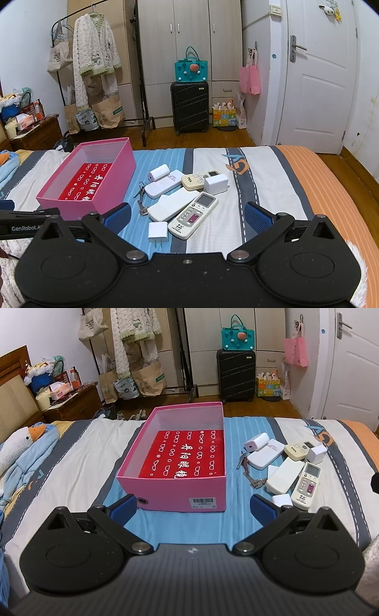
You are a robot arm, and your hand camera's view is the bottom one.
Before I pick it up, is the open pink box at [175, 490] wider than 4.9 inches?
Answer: Yes.
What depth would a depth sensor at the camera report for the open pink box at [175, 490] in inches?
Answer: 12.9 inches.
